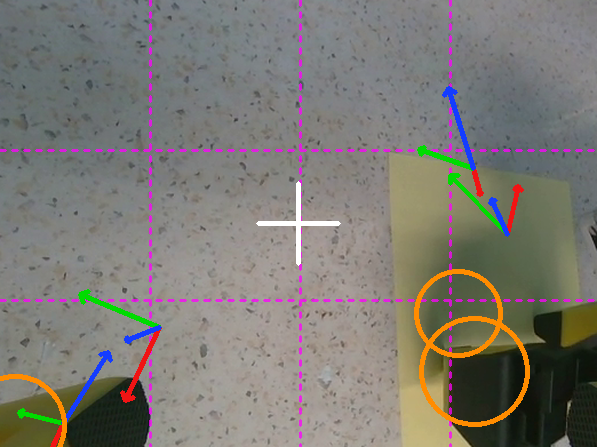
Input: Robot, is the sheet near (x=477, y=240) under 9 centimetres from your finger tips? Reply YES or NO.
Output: NO
